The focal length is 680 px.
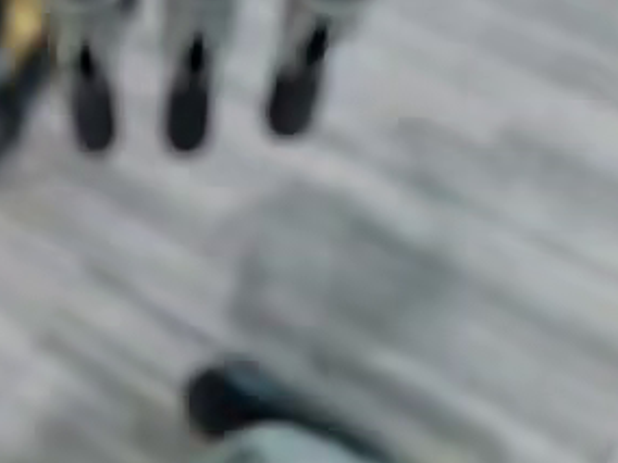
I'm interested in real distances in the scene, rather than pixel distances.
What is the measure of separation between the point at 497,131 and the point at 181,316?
12.92 inches

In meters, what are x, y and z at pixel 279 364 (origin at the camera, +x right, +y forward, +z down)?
(-0.026, 0.610, 0.117)

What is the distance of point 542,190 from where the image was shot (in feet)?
2.171

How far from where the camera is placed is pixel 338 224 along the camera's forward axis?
2.112 feet

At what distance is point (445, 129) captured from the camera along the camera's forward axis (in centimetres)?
67.2

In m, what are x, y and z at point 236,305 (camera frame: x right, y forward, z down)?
(-0.065, 0.619, 0.067)

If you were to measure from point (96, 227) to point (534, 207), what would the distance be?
0.390 metres

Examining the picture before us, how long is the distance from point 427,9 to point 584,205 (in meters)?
0.228

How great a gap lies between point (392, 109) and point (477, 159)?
0.087 meters

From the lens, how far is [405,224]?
647 millimetres

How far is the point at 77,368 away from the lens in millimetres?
596

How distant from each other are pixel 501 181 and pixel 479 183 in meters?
0.018

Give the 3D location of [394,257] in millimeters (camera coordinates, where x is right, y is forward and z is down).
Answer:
(73, 639, 24)

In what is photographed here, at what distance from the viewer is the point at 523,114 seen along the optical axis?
2.228 ft

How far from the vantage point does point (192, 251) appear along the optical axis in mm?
630

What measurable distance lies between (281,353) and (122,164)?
0.772 ft

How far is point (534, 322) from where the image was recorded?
2.072 feet

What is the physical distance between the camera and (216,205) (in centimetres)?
64.3
